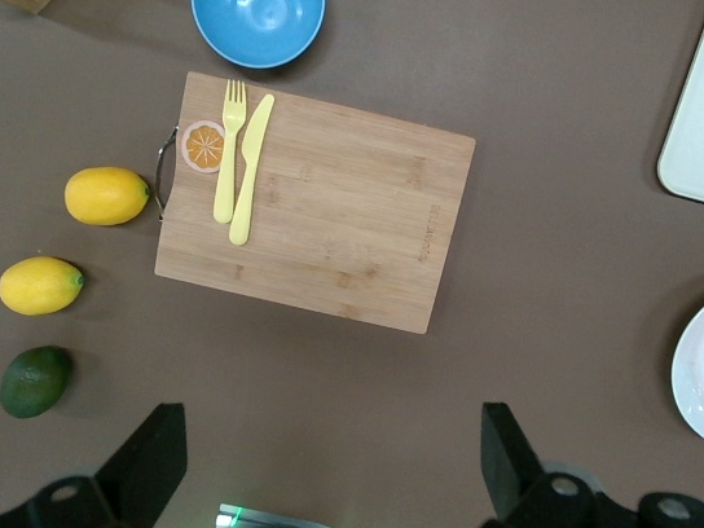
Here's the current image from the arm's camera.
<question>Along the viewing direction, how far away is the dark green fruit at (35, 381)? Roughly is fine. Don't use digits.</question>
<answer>twenty-two inches</answer>
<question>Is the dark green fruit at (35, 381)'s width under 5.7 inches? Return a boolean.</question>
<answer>true</answer>
